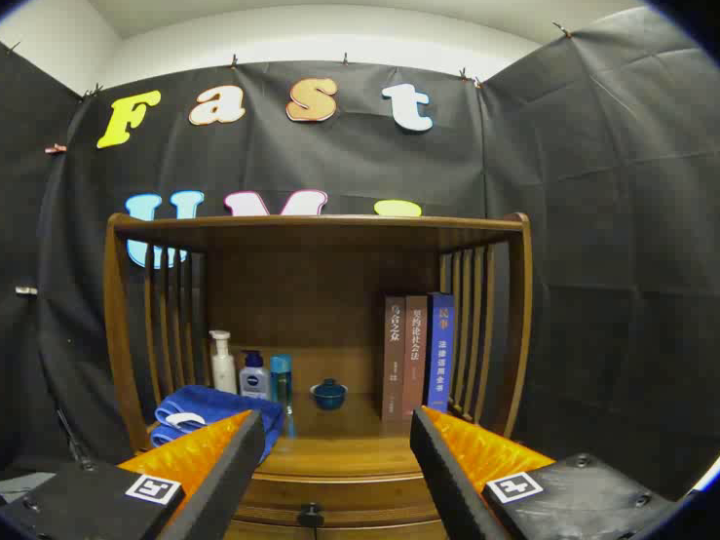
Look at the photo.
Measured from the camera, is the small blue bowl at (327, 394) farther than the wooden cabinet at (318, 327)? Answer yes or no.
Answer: no
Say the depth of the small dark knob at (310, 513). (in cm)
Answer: I'd say 32.6 cm.
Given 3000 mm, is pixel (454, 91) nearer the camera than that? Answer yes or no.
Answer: yes
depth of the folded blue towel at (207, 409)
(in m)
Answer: Close to 0.408 m.
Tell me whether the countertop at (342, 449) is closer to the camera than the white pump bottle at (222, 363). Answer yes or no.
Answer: yes
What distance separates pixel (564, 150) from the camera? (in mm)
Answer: Looks like 800 mm.
